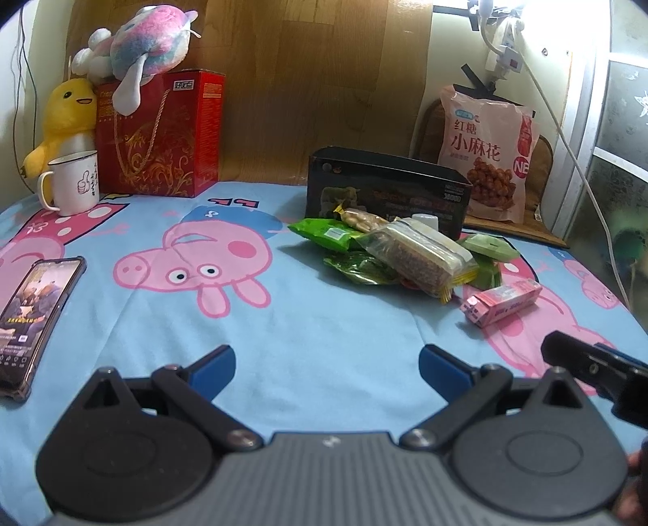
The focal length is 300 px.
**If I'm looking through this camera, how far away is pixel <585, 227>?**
53.6 cm.

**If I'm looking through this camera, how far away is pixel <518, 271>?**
34.7 cm.

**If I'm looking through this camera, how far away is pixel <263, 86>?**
44.0 cm.

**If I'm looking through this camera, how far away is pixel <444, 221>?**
35.2 cm.

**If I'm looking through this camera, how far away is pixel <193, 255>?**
27.2 cm.

